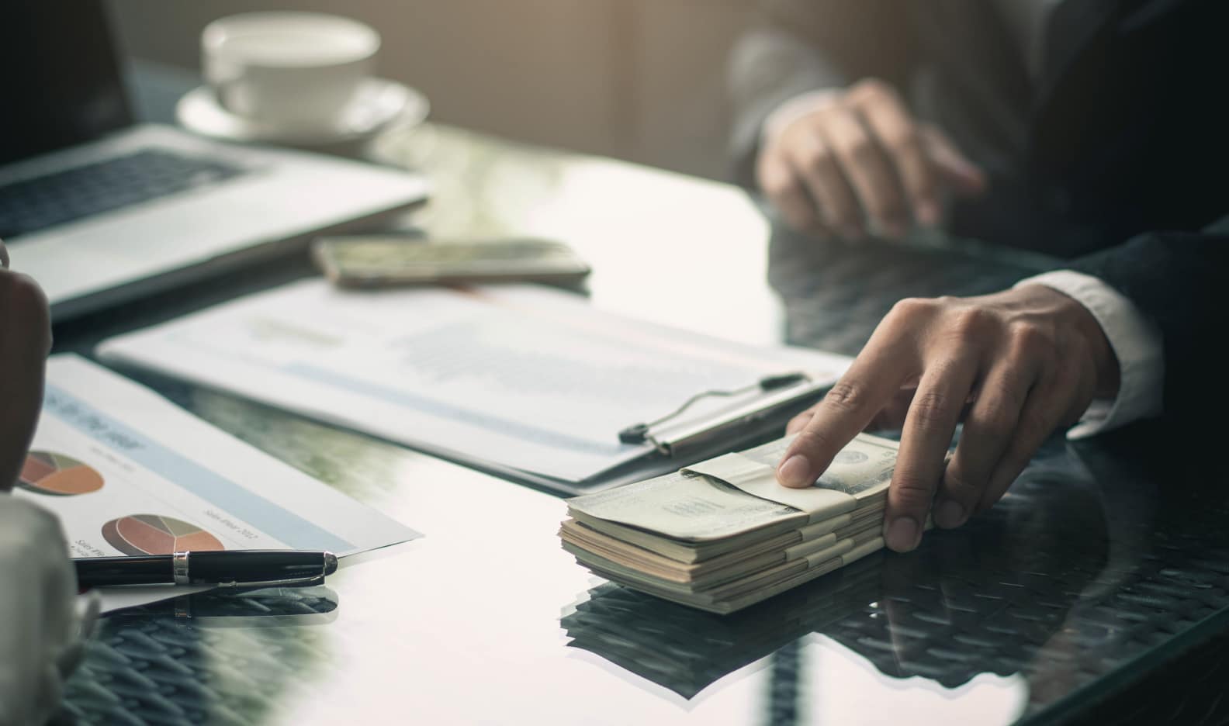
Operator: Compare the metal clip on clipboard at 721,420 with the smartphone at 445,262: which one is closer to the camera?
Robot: The metal clip on clipboard sits closer.
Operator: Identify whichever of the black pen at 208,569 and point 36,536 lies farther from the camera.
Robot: The black pen at 208,569.
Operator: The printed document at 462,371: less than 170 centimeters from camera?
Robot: Yes
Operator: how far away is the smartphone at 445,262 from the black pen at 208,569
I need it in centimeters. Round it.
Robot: That's roughly 31 centimeters.
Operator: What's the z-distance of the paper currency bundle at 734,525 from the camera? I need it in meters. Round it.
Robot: The camera is 0.61 meters from the paper currency bundle at 734,525.
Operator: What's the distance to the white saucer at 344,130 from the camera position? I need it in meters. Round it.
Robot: It's about 1.11 meters away.
